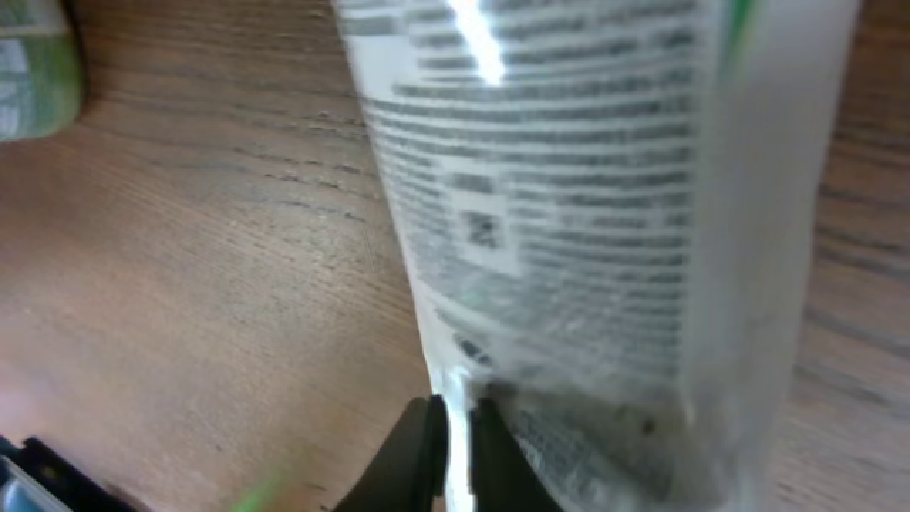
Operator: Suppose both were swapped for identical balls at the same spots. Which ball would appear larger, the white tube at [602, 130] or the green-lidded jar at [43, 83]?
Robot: The white tube.
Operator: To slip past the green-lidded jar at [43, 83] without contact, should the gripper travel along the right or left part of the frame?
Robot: Right.
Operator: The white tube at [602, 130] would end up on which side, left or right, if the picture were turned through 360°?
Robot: Right.
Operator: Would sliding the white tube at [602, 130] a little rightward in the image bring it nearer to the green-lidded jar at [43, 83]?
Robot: No.
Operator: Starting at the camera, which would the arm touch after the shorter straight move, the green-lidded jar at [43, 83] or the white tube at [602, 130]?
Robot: The white tube.
